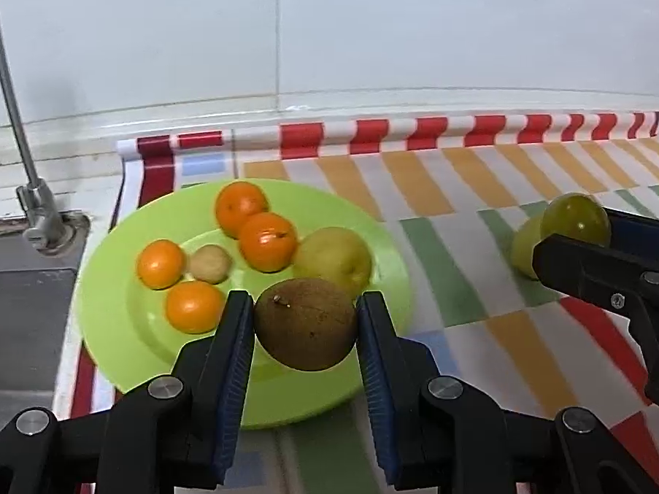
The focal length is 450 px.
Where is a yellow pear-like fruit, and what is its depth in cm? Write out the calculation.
Location: (335, 260)
Edges: (299, 244), (373, 272)
Span in pixels = √((373 - 299)² + (272 - 244)²) = 79 px
Physical span ≈ 5.1 cm
Distance = focal length · physical span / span in pixels = 450 · 5.1 / 79 = 29.1 cm
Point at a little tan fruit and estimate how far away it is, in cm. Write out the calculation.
Location: (210, 264)
Edges: (188, 257), (231, 269)
Span in pixels = √((231 - 188)² + (269 - 257)²) = 45 px
Physical span ≈ 3.0 cm
Distance = focal length · physical span / span in pixels = 450 · 3.0 / 45 = 30.0 cm
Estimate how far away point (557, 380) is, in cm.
23.7
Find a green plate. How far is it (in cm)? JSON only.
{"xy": [135, 337], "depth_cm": 25.2}
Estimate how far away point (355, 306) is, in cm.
12.0
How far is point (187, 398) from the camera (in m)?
0.076
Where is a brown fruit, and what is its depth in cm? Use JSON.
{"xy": [305, 333], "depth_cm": 10.7}
